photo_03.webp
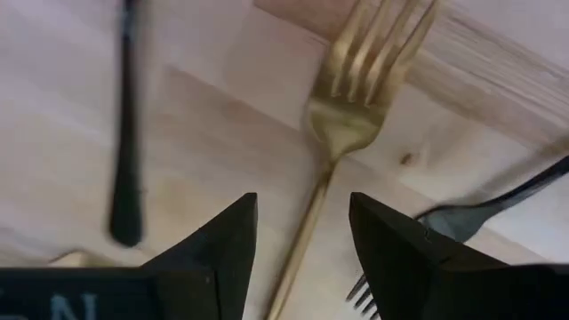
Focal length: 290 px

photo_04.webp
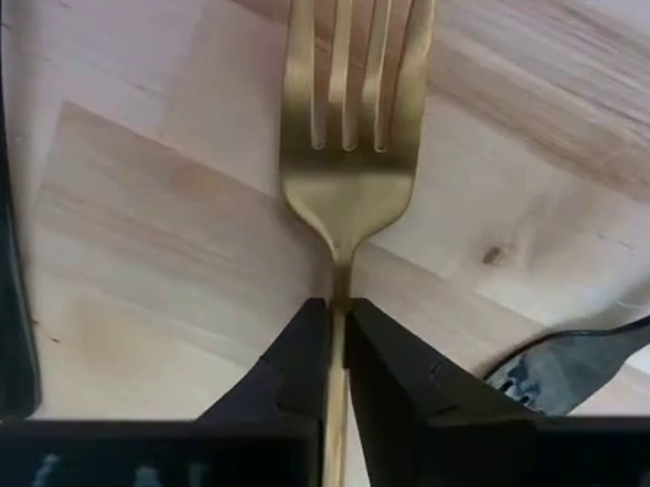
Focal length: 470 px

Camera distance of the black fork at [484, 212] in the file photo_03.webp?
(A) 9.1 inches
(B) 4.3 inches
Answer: B
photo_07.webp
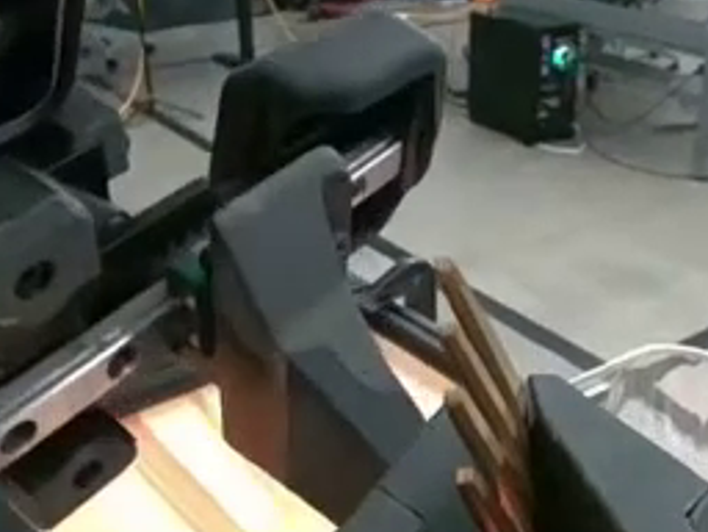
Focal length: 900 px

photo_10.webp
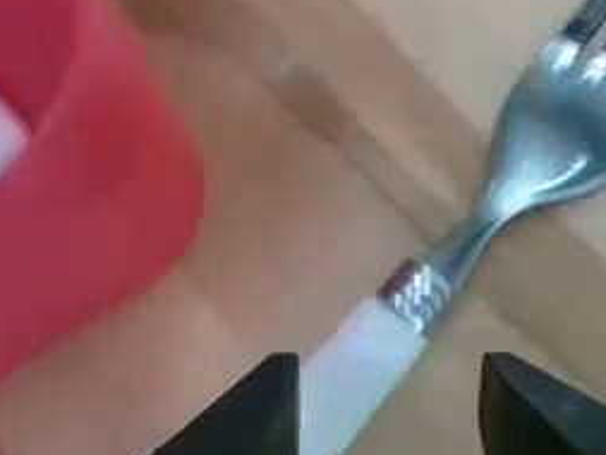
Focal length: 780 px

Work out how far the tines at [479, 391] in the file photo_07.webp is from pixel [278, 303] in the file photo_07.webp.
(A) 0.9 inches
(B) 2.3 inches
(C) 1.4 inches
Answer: B
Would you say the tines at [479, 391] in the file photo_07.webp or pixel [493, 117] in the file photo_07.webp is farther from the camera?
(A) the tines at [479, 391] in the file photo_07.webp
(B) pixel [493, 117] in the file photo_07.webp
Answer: B
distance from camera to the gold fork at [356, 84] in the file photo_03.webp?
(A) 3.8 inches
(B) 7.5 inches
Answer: A
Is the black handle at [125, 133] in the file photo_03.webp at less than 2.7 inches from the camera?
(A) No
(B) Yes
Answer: A
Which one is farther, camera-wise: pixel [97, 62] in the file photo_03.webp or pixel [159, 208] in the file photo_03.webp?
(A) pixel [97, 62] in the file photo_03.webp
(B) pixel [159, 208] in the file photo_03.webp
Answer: B
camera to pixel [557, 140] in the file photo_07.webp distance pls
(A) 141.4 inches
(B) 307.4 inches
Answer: A
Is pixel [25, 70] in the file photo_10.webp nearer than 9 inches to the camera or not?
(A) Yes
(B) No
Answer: A
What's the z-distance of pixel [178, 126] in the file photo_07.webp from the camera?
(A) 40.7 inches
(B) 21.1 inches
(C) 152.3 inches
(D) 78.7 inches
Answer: C
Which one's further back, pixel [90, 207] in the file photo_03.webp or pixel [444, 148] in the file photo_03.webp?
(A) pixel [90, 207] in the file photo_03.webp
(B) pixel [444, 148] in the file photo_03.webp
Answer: A
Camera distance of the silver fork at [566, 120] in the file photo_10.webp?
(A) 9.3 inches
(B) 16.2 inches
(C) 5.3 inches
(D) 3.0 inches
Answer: C
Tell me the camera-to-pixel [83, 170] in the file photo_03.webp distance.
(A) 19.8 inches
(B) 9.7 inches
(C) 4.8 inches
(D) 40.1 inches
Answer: C
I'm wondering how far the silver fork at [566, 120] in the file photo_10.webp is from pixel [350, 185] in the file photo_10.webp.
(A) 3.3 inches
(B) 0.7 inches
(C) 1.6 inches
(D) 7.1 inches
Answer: C
